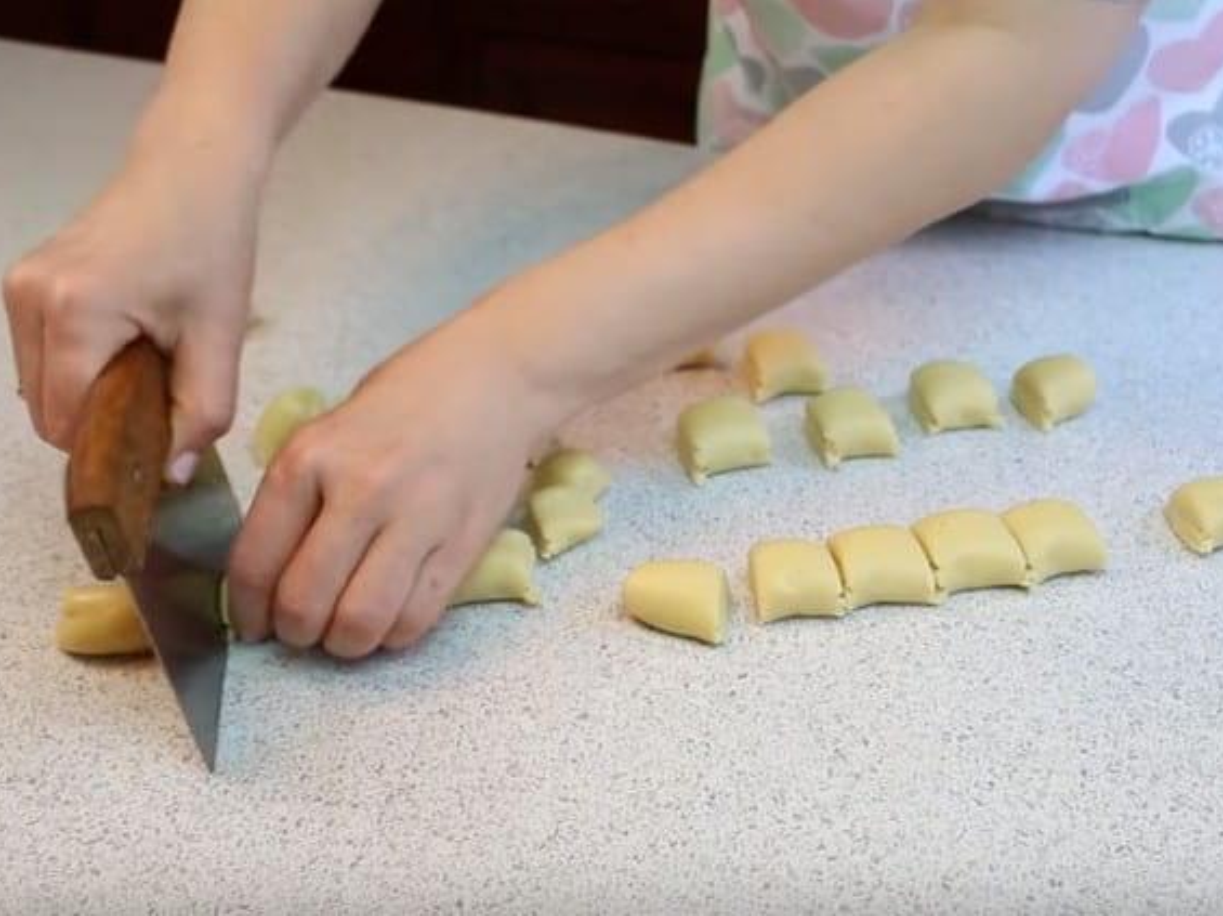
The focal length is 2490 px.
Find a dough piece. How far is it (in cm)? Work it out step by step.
Location: (970, 551)
Opposite edges: (916, 529), (1027, 570)
Apparent span = √((1027 - 916)² + (570 - 529)²) = 118 px
Physical span ≈ 4.3 cm
Depth = focal length × physical span / apparent span = 2490 × 4.3 / 118 = 90.7 cm
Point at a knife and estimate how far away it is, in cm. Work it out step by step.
Location: (156, 529)
Opposite edges: (113, 360), (213, 767)
Apparent span = √((213 - 113)² + (767 - 360)²) = 419 px
Physical span ≈ 14.2 cm
Depth = focal length × physical span / apparent span = 2490 × 14.2 / 419 = 84.4 cm
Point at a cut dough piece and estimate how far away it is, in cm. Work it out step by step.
Location: (884, 566)
Opposite edges: (830, 544), (940, 596)
Apparent span = √((940 - 830)² + (596 - 544)²) = 122 px
Physical span ≈ 4.5 cm
Depth = focal length × physical span / apparent span = 2490 × 4.5 / 122 = 91.8 cm
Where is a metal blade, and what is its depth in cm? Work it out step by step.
Location: (191, 594)
Opposite edges: (206, 449), (211, 769)
Apparent span = √((211 - 206)² + (769 - 449)²) = 320 px
Physical span ≈ 11.1 cm
Depth = focal length × physical span / apparent span = 2490 × 11.1 / 320 = 86.4 cm
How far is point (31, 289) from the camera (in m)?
0.882
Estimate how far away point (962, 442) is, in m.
1.021
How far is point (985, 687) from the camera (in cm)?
87.0
